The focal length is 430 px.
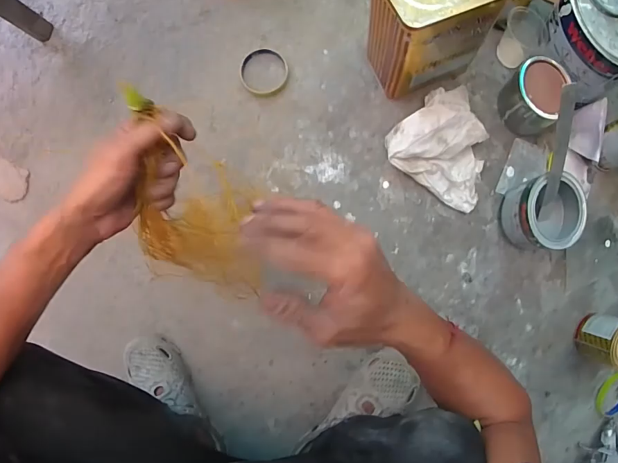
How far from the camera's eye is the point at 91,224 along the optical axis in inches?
12.01

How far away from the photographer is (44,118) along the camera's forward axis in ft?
2.355

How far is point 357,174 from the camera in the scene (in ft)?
2.239

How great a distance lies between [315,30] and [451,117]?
29.2 centimetres

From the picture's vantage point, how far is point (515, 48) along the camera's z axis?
653 millimetres

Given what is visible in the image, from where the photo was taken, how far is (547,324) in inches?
25.30

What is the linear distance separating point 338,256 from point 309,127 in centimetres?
44.0

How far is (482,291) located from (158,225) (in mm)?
529

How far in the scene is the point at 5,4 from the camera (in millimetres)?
540

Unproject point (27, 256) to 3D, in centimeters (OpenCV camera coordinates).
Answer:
(-21.9, 2.6, 28.4)

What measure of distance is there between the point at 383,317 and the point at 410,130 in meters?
0.387

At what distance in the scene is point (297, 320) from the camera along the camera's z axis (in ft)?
0.949

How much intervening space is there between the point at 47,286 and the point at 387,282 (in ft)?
0.898

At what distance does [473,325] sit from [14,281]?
25.02 inches

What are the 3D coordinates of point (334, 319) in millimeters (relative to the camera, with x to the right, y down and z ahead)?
(20, 61, 295)

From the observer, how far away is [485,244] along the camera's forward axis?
66.0cm

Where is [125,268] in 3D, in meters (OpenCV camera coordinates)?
(-0.318, 0.071, 0.699)

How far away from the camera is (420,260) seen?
667 mm
